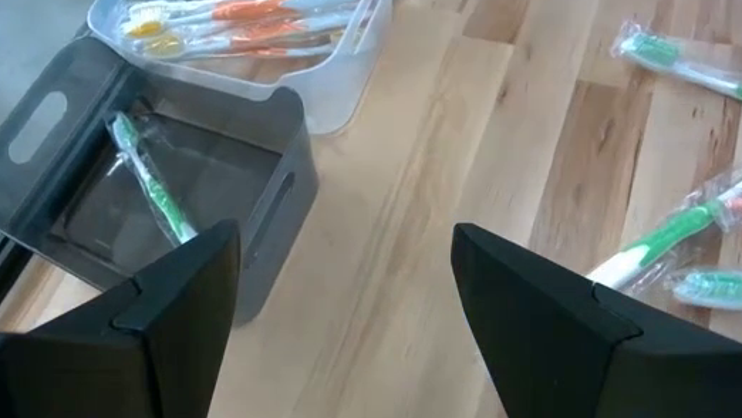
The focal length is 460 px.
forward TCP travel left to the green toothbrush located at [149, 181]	21 centimeters.
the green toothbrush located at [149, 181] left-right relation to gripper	Left.
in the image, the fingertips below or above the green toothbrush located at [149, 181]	Below.
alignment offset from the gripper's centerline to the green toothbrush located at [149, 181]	Left 12 centimeters and down 6 centimeters.
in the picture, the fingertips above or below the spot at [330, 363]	Above.
